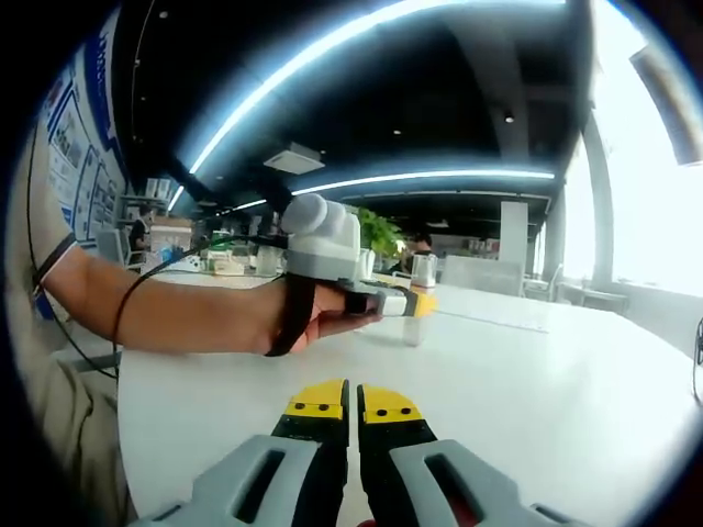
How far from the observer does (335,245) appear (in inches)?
8.39

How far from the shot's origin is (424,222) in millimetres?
5510

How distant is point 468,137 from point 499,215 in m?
2.990

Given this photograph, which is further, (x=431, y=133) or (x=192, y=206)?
(x=192, y=206)

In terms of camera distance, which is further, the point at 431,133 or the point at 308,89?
the point at 431,133

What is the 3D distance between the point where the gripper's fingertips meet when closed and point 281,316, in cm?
10.5

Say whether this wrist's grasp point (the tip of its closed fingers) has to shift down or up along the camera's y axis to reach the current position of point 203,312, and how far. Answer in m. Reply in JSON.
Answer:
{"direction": "up", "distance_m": 0.021}

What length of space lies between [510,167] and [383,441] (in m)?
4.238

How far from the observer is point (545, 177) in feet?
9.380

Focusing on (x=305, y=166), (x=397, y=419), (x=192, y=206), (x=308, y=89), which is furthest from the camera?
(x=192, y=206)

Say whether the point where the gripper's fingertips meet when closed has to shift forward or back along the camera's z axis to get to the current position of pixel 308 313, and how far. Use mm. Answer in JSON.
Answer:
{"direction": "forward", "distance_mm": 71}

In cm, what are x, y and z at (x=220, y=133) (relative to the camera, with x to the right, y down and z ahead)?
(-213.4, -211.8, 261.9)

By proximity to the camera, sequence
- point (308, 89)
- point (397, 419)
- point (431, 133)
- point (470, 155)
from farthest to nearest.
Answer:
point (470, 155) > point (431, 133) > point (308, 89) > point (397, 419)

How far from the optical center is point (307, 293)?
20.3 cm

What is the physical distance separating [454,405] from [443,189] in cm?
496.0

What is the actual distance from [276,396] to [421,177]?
4.580 m

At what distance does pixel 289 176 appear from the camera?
176.78 inches

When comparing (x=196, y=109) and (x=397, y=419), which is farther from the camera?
(x=196, y=109)

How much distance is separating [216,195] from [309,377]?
6407mm

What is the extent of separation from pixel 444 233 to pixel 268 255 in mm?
5222

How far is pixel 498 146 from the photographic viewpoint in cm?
256.4

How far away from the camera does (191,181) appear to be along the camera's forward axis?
14.226 ft

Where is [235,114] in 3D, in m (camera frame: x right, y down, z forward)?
(-1.626, -2.057, 2.209)

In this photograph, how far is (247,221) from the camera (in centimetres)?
510.1

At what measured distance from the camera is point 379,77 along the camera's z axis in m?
1.809

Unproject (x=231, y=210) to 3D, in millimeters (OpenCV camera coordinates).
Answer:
(-3211, -1539, 5043)

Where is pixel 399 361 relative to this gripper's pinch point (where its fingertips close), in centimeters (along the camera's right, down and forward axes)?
(3.4, 4.8, 12.3)
